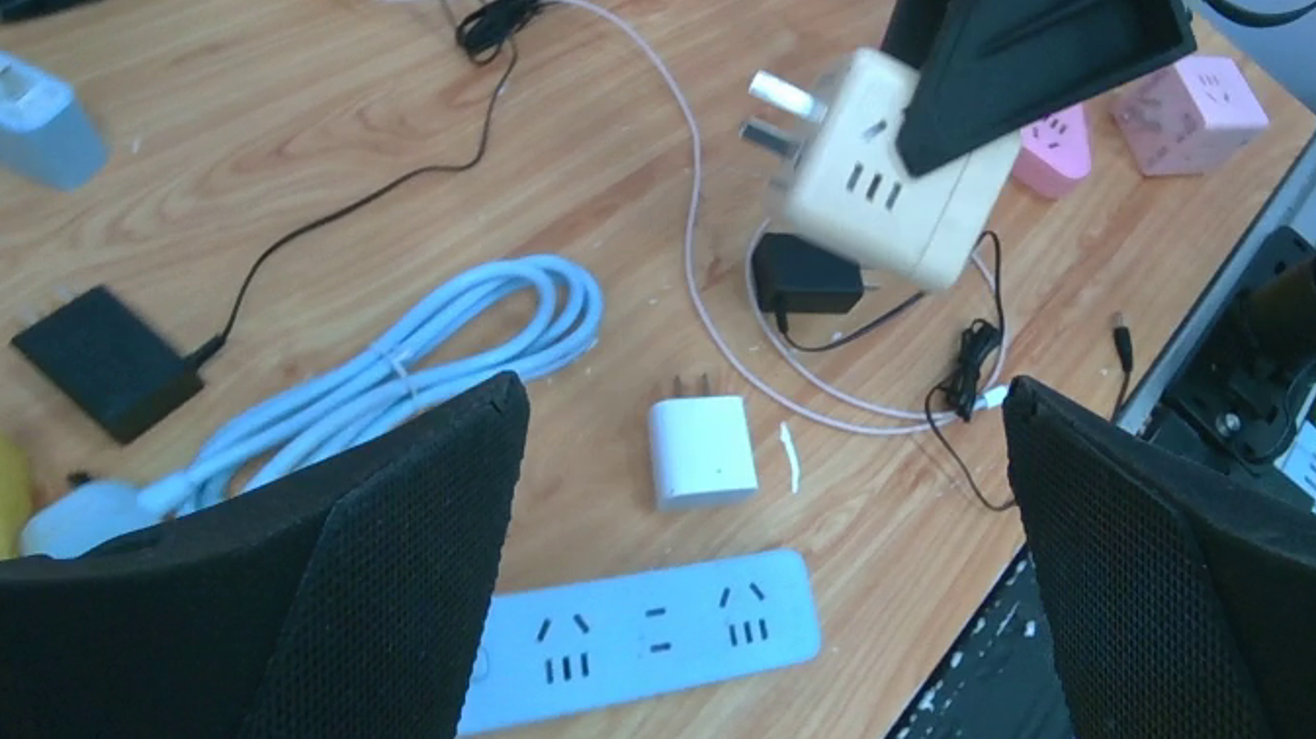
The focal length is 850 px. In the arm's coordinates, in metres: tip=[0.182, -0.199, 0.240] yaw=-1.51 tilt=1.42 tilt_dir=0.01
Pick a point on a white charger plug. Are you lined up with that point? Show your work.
White charger plug: pixel (697, 425)
Where the gripper would land if it went straight down: (604, 595)
Error right in the image ~ 0.031 m
Error up in the image ~ 0.072 m
Image right, in the arm's axes = (cos(yaw), sin(yaw)) = (cos(-1.51), sin(-1.51)) = (0.061, -0.998)
Image up, in the arm's axes = (-sin(yaw), cos(yaw)) = (0.998, 0.061)
Move = error right * image right + error up * image up = 0.031 * (0.061, -0.998) + 0.072 * (0.998, 0.061) = (0.074, -0.027) m
New position = tip + move = (0.182, -0.199) + (0.074, -0.027) = (0.256, -0.226) m
Distance to move = sqrt(0.074**2 + (-0.027)**2) = 0.079 m
Lined up (within 0.02 m)? 0.079 >= 0.02, so no
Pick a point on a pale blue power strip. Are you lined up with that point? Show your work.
Pale blue power strip: pixel (599, 642)
Where the gripper would land if it went straight down: (604, 595)
Error right in the image ~ 0.000 m
Error up in the image ~ -0.017 m
Image right, in the arm's axes = (cos(yaw), sin(yaw)) = (cos(-1.51), sin(-1.51)) = (0.061, -0.998)
Image up, in the arm's axes = (-sin(yaw), cos(yaw)) = (0.998, 0.061)
Move = error right * image right + error up * image up = 0.000 * (0.061, -0.998) + (-0.017) * (0.998, 0.061) = (-0.017, -0.001) m
New position = tip + move = (0.182, -0.199) + (-0.017, -0.001) = (0.165, -0.200) m
Distance to move = sqrt((-0.017)**2 + (-0.001)**2) = 0.017 m
Lined up (within 0.02 m)? 0.017 < 0.02, so yes
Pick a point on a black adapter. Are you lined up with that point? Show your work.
Black adapter: pixel (92, 347)
Where the gripper would land if it went straight down: (604, 595)
Error right in the image ~ -0.196 m
Error up in the image ~ 0.071 m
Image right, in the arm's axes = (cos(yaw), sin(yaw)) = (cos(-1.51), sin(-1.51)) = (0.061, -0.998)
Image up, in the arm's axes = (-sin(yaw), cos(yaw)) = (0.998, 0.061)
Move = error right * image right + error up * image up = -0.196 * (0.061, -0.998) + 0.071 * (0.998, 0.061) = (0.059, 0.200) m
New position = tip + move = (0.182, -0.199) + (0.059, 0.200) = (0.241, 0.001) m
Distance to move = sqrt(0.059**2 + 0.200**2) = 0.209 m
Lined up (within 0.02 m)? 0.209 >= 0.02, so no
